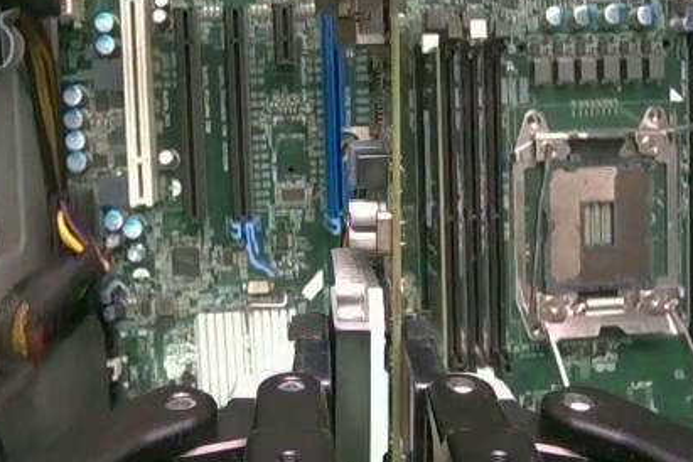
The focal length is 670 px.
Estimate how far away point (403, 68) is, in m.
0.287
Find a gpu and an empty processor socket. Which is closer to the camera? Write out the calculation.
Gpu: pixel (361, 343), depth ≈ 13.3 cm
Empty processor socket: pixel (599, 226), depth ≈ 29.6 cm
Compare the depths: 13.3 < 29.6
Closer to the camera: gpu
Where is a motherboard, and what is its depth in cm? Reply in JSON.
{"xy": [277, 107], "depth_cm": 28.5}
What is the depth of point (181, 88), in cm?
27.9
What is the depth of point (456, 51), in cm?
27.9
